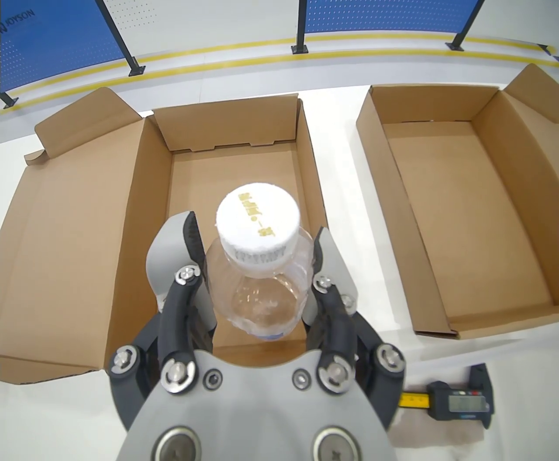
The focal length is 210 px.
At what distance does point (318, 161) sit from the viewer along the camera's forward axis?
32.1cm

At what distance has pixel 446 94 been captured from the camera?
0.289 m

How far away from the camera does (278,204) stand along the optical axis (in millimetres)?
91

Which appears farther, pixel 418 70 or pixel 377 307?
pixel 418 70

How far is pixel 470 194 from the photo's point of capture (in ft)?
0.933

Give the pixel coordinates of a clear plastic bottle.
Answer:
[257, 279]

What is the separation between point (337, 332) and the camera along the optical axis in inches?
2.86

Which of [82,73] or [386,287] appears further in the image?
[82,73]

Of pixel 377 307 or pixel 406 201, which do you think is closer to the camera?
pixel 406 201

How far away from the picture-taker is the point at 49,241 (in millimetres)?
252

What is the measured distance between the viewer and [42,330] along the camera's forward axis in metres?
0.204

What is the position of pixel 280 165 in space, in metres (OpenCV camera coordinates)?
(0.024, -0.104, 0.319)

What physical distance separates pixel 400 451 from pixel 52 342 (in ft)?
1.223

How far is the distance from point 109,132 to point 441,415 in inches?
20.64

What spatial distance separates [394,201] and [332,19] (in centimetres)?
218.6

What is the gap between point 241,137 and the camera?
31.7 centimetres

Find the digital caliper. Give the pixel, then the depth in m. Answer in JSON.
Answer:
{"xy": [459, 400], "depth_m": 0.188}

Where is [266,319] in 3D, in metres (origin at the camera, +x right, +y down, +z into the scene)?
(0.001, 0.043, 0.102)

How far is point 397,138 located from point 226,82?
5.731 feet
